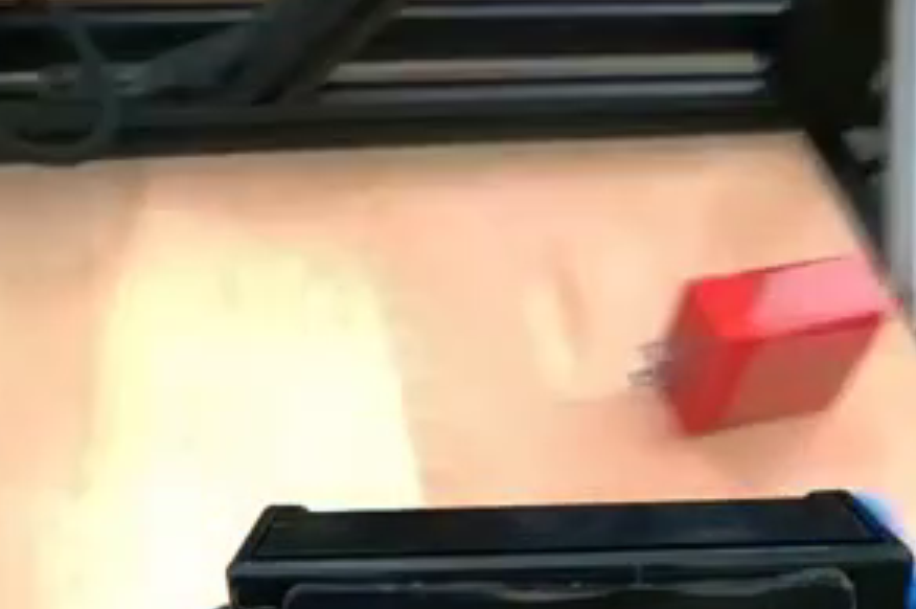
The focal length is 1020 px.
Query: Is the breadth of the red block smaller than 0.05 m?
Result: nope
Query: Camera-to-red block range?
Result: around 0.292 m
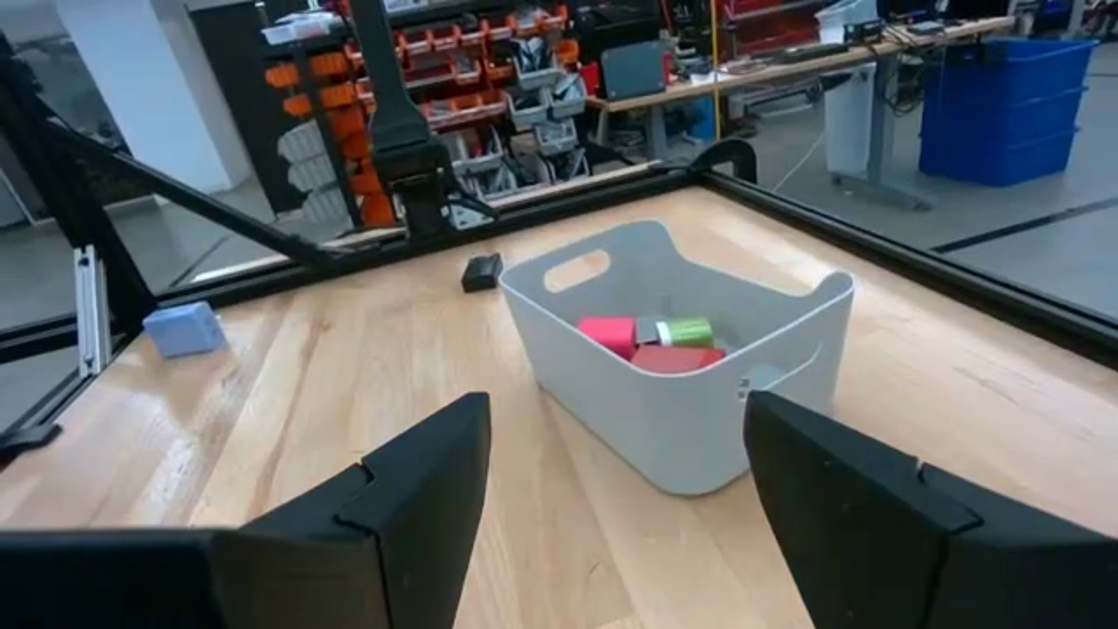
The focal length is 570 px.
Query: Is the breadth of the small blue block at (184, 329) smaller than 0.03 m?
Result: nope
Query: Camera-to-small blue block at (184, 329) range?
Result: around 0.566 m
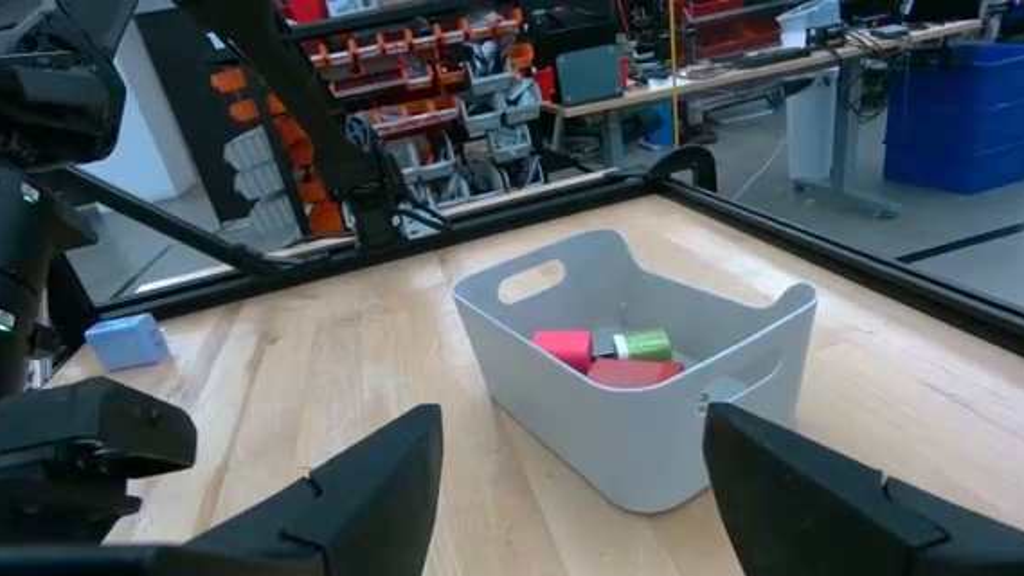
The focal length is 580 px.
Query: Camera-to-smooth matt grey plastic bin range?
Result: around 0.259 m
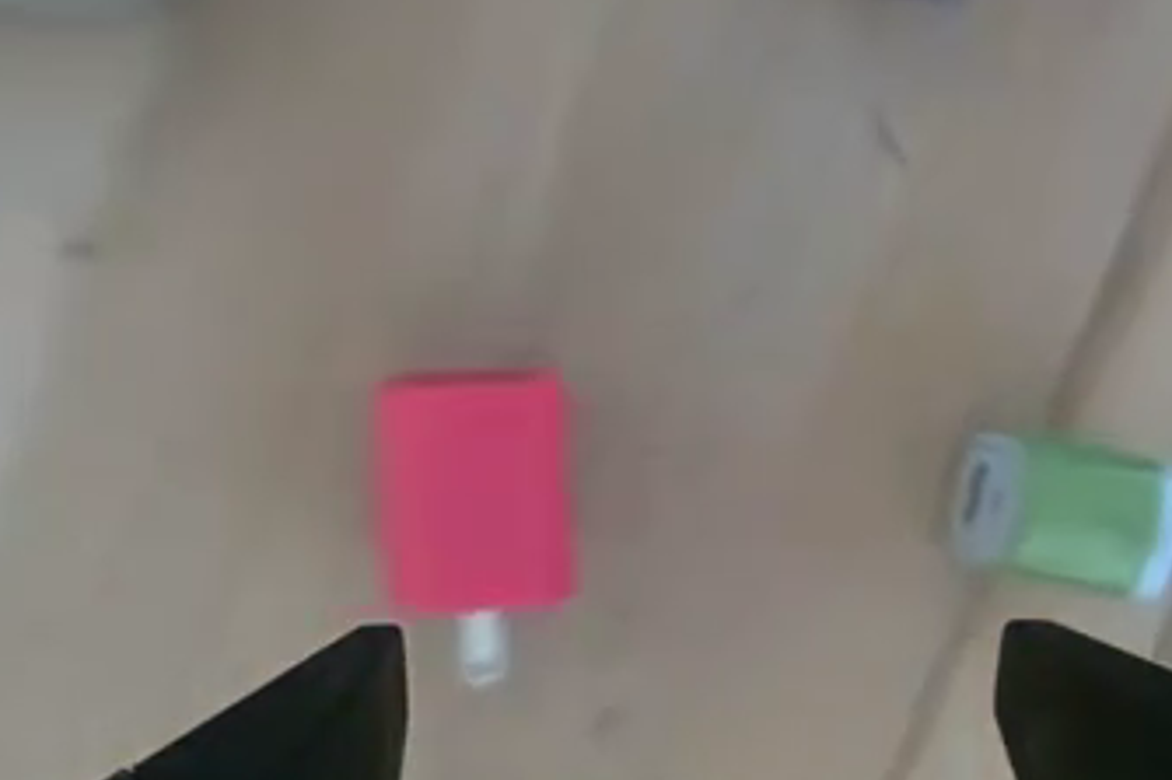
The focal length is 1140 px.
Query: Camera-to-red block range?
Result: around 0.188 m
